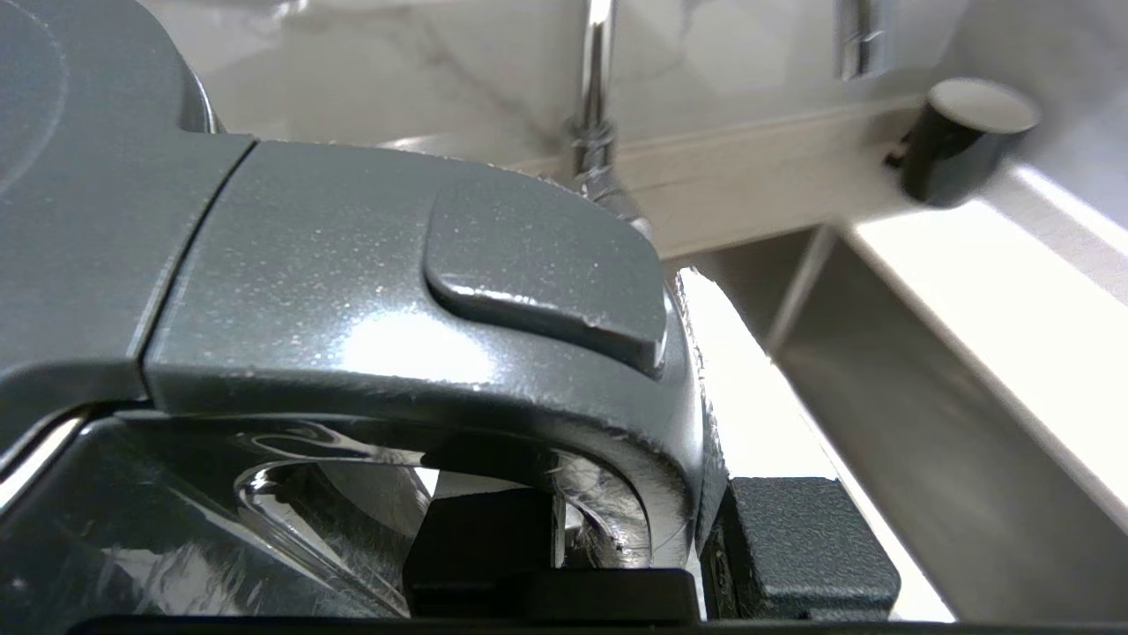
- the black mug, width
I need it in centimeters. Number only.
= 8.7
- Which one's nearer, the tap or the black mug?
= tap
